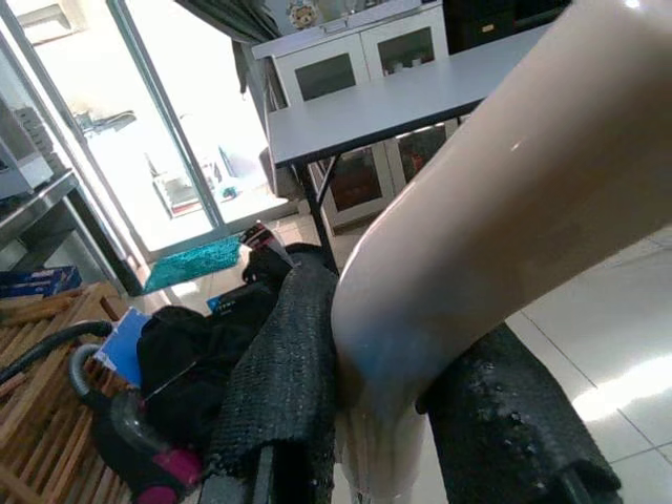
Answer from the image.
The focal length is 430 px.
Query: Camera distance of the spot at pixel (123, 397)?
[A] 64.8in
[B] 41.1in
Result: B
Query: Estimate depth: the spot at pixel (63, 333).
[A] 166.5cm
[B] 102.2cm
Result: B
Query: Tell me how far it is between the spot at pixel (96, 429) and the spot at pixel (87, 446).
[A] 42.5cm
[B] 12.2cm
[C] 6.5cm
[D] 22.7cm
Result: C
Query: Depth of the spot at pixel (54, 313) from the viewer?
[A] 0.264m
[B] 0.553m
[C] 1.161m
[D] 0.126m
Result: C
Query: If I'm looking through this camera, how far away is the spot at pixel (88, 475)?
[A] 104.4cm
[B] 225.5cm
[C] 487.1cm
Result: A
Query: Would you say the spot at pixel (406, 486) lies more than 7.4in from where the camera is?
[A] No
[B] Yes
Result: A
